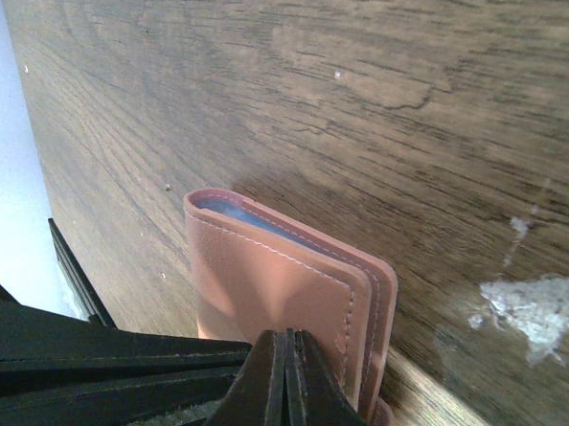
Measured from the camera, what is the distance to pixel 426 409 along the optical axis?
90mm

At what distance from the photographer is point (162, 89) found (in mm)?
152

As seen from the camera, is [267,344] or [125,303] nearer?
[267,344]

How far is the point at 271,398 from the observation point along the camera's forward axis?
63 mm

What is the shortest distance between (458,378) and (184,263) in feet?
0.440

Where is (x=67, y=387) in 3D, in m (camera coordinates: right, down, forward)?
(-0.050, 0.040, 0.083)

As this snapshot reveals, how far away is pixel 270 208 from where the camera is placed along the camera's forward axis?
0.383 ft

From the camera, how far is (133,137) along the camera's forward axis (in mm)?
191

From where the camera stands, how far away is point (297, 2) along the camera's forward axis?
0.287ft

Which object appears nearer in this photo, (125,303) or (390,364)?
(390,364)

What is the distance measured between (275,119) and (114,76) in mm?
126

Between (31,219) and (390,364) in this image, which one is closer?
(390,364)

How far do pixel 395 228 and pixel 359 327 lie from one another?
23 mm

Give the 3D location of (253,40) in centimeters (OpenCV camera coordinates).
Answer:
(-0.9, -4.7, 10.3)

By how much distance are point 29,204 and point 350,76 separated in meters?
0.594

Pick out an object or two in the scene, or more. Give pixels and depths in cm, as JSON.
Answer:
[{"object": "table", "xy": [357, 102], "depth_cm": 8.2}]

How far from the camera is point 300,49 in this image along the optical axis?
0.297ft

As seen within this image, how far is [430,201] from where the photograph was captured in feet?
0.246
